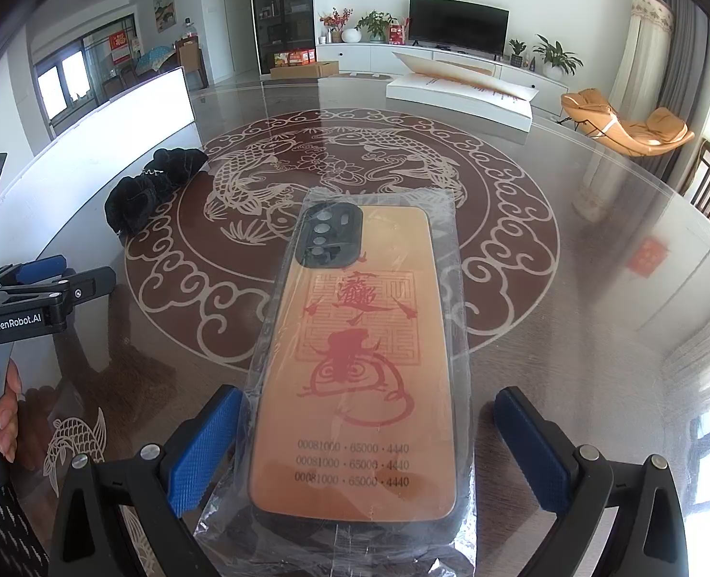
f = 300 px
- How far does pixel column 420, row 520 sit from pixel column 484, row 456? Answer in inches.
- 1.7 inches or so.
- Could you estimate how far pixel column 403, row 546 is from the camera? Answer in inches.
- It's about 2.5 inches away.
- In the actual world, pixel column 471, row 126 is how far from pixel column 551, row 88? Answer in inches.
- Somewhere around 100.7 inches.
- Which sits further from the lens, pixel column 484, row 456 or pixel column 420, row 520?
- Pixel column 484, row 456 lies farther out.
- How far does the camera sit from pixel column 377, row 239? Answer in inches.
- Somewhere near 5.9 inches.
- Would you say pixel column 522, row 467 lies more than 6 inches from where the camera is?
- no
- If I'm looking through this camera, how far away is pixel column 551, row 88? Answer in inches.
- Pixel column 551, row 88 sits about 65.7 inches away.
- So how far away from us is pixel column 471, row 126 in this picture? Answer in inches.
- 11.7 inches from the camera.
